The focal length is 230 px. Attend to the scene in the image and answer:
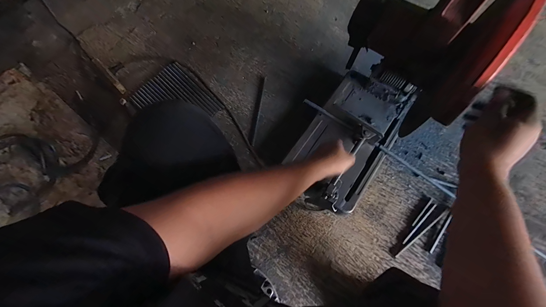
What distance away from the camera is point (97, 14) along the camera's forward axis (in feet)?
3.081

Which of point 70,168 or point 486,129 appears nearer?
point 486,129

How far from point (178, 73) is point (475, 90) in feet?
2.855

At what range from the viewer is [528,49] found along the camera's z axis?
93.7 cm

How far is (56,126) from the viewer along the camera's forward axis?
80.0 cm

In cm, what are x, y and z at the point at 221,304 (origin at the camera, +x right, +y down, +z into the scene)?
(-4.9, 14.6, 22.1)

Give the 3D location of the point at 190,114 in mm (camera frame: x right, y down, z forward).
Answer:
(-132, -63, 368)

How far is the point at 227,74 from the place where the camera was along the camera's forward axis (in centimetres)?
88.4

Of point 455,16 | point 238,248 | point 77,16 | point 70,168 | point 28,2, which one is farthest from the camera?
point 28,2

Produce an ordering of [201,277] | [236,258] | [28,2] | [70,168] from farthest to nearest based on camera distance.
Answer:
[28,2] > [70,168] > [236,258] > [201,277]

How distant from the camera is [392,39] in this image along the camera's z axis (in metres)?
0.489

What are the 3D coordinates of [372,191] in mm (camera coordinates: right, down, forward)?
(324, 125, 749)

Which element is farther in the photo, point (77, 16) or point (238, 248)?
point (77, 16)

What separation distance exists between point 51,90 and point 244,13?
0.803m

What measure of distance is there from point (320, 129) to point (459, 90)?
0.412 meters

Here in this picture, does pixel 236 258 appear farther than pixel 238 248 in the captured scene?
No

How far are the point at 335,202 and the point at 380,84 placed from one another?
0.404m

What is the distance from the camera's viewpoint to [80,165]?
77.5 centimetres

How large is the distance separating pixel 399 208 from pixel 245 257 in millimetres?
535

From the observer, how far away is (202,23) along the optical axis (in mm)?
946

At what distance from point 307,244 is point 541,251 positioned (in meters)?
0.688

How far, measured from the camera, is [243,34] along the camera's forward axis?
92.8cm

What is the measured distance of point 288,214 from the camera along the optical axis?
2.395 ft
